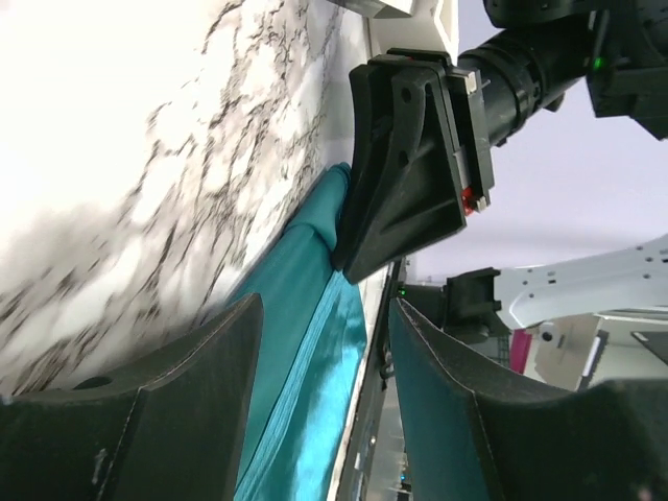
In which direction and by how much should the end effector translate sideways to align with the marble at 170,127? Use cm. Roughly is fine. Left: 4 centimeters.
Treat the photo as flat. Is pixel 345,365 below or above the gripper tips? Below.
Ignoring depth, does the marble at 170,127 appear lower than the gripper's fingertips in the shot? No.
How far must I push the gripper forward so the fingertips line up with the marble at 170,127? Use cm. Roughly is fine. 2 centimeters.
